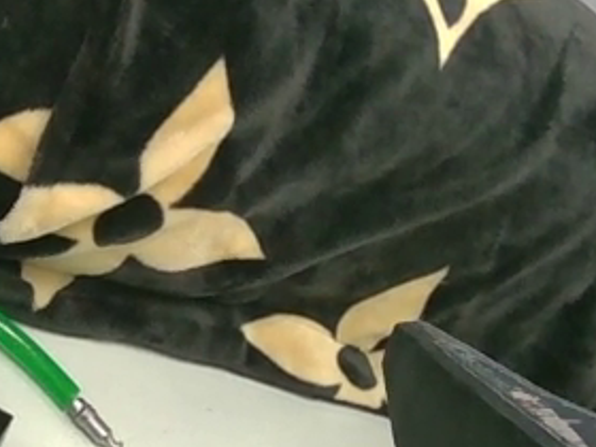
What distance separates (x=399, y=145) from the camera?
0.501 meters

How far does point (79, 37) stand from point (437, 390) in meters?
0.327

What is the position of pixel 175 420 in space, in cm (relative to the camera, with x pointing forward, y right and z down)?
(47.5, -6.5, 10.3)

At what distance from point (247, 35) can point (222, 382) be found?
0.193 m

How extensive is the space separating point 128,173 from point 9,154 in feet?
0.181

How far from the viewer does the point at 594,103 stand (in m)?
0.591

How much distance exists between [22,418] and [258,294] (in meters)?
0.157

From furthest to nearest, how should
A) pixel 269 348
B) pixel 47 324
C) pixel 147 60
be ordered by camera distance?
pixel 269 348 → pixel 47 324 → pixel 147 60

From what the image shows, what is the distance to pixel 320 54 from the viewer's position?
47.6 cm

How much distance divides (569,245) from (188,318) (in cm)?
23.3

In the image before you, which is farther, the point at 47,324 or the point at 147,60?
the point at 47,324

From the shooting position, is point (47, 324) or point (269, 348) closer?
point (47, 324)

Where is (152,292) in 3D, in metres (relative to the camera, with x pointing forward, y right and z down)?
(0.491, -0.080, 0.037)

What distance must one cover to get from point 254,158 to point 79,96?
93 mm

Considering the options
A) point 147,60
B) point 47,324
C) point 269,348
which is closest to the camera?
point 147,60

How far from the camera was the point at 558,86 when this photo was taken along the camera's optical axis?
576 mm

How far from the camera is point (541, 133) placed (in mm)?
558

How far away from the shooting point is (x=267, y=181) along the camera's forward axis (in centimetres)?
46.3

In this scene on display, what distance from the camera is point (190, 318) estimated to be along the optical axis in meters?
0.504

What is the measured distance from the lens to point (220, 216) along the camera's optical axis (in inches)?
17.90

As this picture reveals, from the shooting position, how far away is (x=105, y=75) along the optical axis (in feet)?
1.339

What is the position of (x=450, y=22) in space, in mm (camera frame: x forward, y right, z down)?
(537, 82, -113)
